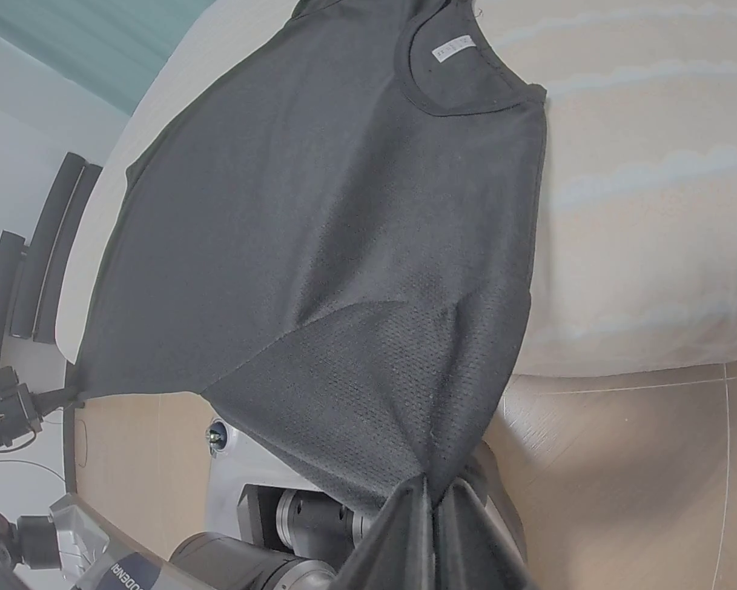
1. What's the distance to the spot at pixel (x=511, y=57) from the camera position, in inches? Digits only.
6.9
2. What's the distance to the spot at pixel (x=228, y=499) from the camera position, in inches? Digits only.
17.2
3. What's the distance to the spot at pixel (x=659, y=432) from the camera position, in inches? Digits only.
13.5
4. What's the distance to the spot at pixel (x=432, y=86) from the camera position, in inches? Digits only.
7.5
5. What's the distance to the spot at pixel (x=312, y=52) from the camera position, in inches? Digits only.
11.3
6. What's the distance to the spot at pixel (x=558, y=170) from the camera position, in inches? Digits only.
5.5
